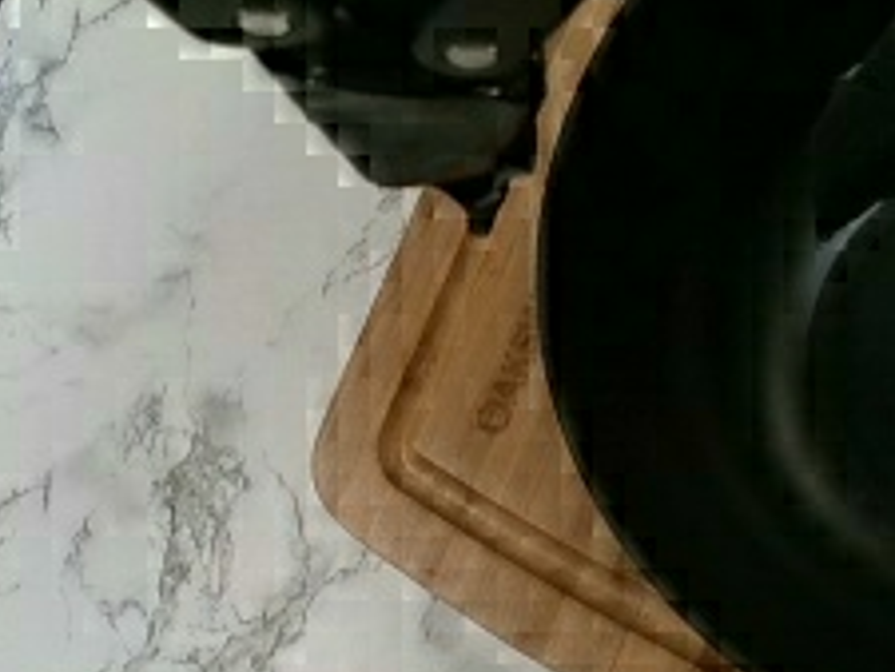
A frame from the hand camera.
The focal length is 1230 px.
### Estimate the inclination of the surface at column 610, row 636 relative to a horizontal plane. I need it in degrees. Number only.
4

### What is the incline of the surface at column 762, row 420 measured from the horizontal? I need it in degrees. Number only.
39

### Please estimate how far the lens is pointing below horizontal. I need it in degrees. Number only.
62

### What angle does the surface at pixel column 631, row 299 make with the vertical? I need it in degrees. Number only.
25

